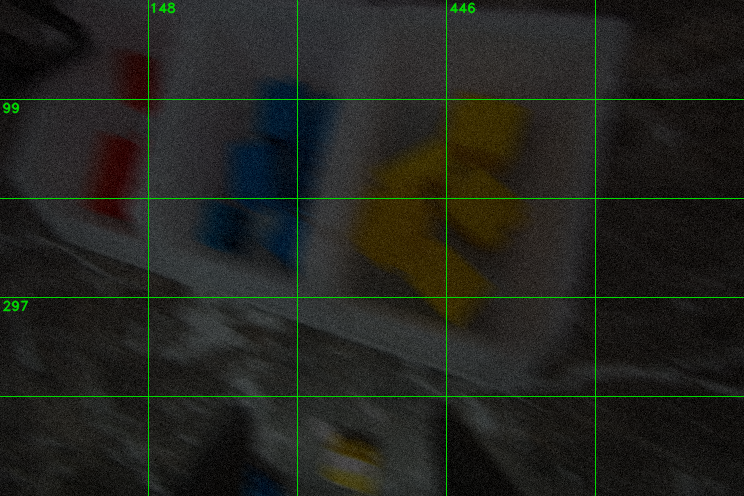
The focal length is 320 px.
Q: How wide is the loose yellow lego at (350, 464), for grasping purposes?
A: approx. 3.1 cm
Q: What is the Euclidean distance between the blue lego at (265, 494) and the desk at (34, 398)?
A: approx. 24.9 cm
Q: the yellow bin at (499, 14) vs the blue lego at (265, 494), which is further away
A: the blue lego
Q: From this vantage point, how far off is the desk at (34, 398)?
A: approx. 30.2 cm
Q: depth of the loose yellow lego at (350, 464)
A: approx. 21.4 cm
